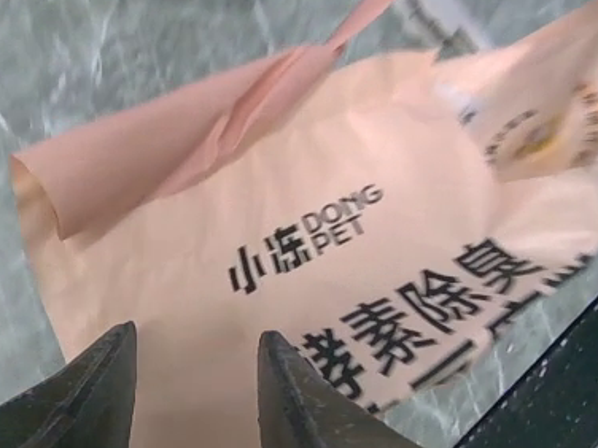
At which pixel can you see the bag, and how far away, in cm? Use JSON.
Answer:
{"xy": [352, 245], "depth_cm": 20.2}

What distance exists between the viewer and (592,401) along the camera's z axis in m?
0.416

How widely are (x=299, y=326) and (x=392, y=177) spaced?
0.069m

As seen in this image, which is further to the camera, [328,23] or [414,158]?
[328,23]

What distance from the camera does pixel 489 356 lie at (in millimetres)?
401

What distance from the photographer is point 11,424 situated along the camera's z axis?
80 mm

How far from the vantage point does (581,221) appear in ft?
0.744

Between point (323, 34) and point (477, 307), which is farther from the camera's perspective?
point (323, 34)

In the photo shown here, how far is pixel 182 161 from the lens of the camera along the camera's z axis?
0.170 metres

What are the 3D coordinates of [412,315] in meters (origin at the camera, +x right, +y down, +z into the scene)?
(0.034, 0.028, 0.193)

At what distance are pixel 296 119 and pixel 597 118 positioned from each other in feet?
0.348

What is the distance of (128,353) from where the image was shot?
0.430 feet

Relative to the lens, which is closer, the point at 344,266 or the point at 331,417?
the point at 331,417

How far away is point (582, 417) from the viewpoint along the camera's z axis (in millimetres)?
411

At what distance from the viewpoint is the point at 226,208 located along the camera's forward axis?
18.2 cm

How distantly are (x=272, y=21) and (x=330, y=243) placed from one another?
25.1cm

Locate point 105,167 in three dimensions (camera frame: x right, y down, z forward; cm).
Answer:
(-4.8, -1.4, 15.2)

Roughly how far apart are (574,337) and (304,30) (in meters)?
0.266
